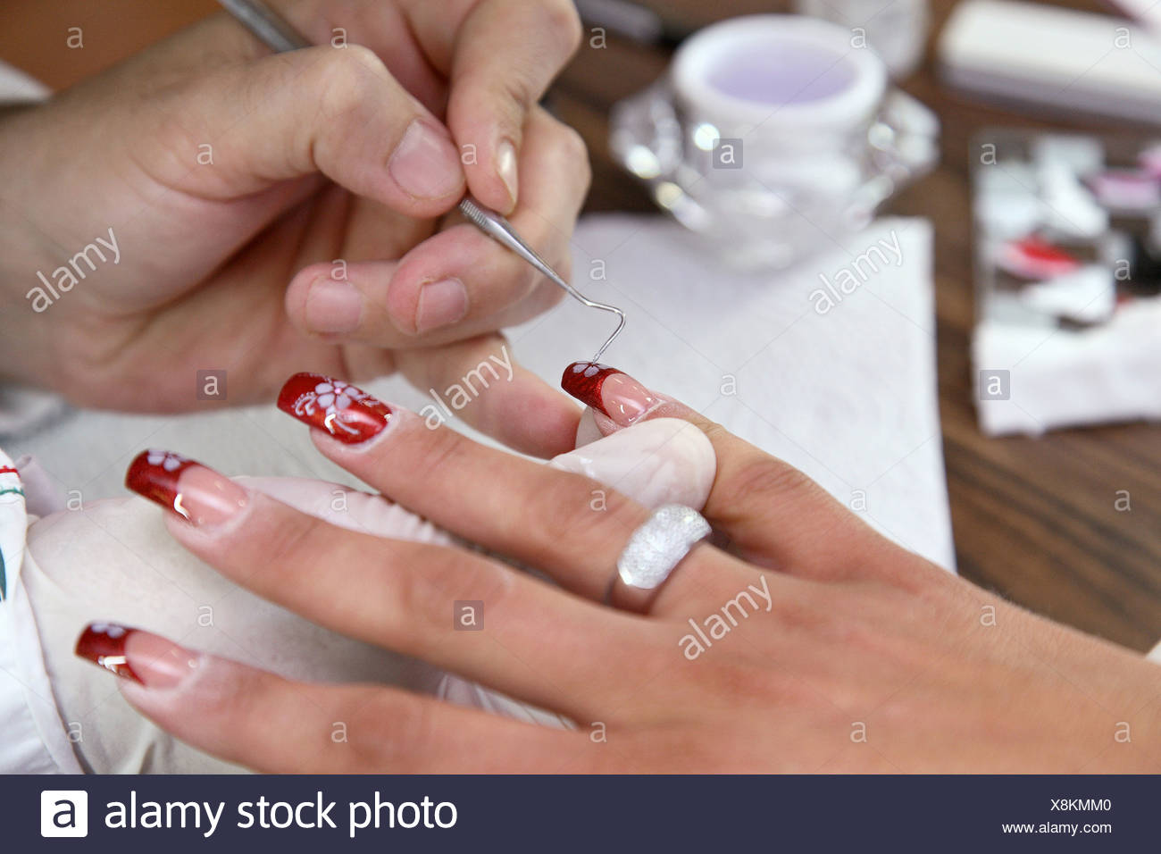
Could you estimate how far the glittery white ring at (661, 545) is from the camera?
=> ~11.2 inches
